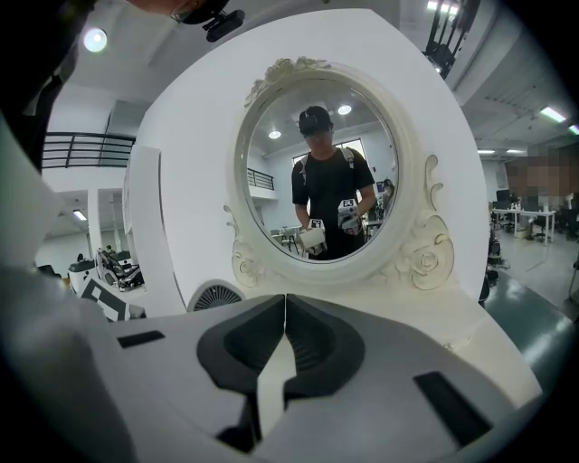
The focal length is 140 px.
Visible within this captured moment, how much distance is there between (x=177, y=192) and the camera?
646 millimetres

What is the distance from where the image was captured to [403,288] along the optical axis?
0.256m

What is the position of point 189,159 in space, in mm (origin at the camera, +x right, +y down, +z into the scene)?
(-502, -351, 551)

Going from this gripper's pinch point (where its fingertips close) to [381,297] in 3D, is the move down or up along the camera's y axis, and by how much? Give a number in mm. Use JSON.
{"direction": "down", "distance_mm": 118}

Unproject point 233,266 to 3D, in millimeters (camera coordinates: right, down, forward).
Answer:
(-203, 134, 467)

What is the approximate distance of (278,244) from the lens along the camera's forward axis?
1.362 feet

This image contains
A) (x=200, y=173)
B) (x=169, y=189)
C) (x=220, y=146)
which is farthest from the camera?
(x=169, y=189)

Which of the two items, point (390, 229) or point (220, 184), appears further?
point (220, 184)

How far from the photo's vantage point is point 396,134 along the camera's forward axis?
0.216m

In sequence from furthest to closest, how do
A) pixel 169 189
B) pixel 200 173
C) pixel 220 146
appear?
pixel 169 189, pixel 200 173, pixel 220 146

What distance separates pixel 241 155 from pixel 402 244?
1.712 ft

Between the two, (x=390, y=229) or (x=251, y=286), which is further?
(x=251, y=286)

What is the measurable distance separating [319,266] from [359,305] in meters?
0.148

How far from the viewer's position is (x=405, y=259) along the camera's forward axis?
0.250 m

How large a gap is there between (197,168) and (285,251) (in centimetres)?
53.9

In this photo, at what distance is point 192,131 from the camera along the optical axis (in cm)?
52.2

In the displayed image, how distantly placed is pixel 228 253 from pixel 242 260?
0.080 metres

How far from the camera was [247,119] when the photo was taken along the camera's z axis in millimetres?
371

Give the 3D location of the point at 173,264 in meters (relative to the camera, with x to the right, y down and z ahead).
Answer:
(-0.901, 0.272, 0.852)

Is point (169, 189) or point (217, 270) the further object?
point (169, 189)

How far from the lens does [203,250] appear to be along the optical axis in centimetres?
57.8

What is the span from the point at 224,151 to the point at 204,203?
0.229 meters

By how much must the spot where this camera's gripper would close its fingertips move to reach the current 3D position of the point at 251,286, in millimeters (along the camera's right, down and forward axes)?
(-125, 146, 342)

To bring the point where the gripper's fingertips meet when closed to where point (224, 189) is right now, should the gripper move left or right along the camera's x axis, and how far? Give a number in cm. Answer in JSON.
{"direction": "left", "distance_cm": 22.1}

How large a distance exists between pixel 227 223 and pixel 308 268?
308 millimetres

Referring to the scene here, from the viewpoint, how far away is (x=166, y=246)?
2.817ft

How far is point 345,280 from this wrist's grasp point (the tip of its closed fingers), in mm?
256
